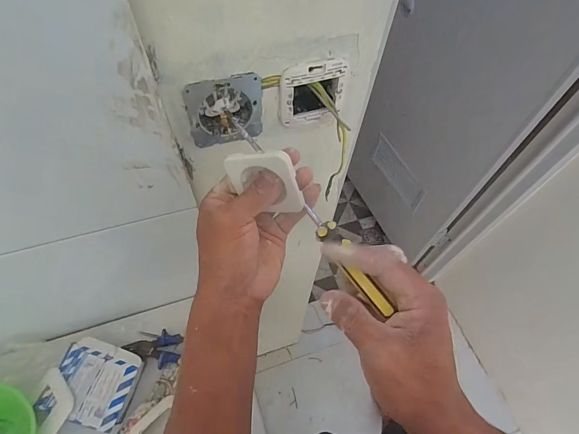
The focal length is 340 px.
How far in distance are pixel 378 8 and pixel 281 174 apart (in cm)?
17.2

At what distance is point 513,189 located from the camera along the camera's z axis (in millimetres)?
1005

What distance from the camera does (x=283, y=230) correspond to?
11.95 inches

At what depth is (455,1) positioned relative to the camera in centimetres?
99.9

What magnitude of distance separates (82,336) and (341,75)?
0.561 m

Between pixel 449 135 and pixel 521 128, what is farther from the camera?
pixel 449 135

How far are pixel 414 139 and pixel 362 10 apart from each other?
1140 mm

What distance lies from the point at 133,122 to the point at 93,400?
438 mm

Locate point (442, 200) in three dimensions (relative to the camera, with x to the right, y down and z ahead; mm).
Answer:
(593, -62, 1307)

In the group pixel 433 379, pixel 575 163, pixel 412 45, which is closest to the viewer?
pixel 433 379

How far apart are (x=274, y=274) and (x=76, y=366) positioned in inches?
16.91

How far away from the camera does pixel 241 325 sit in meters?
0.274

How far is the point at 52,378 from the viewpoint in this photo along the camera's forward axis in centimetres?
51.4

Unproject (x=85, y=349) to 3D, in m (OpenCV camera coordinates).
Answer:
(-0.324, 0.210, 0.536)

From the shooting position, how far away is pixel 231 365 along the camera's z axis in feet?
0.895

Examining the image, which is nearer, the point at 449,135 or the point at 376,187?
the point at 449,135

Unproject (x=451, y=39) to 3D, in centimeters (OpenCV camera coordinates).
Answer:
(50.9, -55.8, 105.9)

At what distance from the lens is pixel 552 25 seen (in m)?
0.773

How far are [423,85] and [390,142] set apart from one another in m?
0.275

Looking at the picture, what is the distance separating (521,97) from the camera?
89.8 centimetres

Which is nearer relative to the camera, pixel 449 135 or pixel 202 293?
pixel 202 293

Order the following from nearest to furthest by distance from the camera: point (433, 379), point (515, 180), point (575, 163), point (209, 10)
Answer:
point (433, 379)
point (209, 10)
point (575, 163)
point (515, 180)

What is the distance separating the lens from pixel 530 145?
90.3 cm
